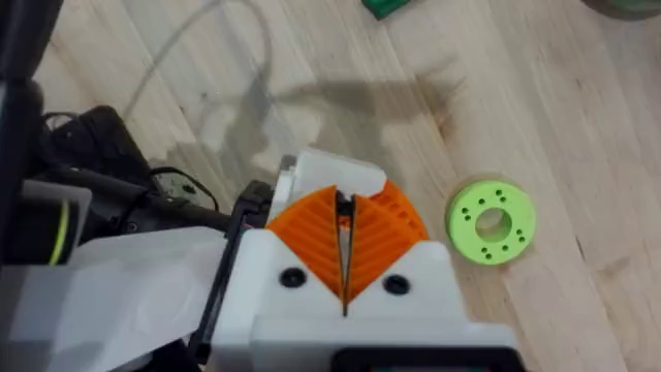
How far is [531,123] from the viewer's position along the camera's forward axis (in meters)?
0.388

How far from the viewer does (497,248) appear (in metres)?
0.392

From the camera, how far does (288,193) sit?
20.3cm

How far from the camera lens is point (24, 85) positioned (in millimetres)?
91

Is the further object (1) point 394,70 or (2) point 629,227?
(2) point 629,227

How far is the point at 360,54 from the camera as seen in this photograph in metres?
0.374

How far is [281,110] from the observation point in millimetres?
384

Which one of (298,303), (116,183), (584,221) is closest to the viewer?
(298,303)

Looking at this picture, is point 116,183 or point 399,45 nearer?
point 116,183

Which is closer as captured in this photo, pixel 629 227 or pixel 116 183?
pixel 116 183

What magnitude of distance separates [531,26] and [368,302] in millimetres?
368

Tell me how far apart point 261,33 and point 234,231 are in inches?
9.52

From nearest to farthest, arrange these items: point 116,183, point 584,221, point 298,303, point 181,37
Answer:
point 298,303
point 116,183
point 181,37
point 584,221

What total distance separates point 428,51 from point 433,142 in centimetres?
9.1

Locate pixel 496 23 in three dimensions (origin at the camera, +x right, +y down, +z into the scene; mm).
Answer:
(158, -155, 370)

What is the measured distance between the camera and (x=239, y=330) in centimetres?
10.3

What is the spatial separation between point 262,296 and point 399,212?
0.412ft

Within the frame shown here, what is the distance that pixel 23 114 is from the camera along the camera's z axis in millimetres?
90

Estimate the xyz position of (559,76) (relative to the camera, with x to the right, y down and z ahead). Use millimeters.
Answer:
(226, -105, 380)

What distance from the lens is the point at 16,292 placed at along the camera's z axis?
0.115 m

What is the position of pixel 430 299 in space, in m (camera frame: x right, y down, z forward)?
(0.029, 0.036, 0.116)

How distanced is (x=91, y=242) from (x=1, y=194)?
65 millimetres

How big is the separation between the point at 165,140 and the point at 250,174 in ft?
0.306
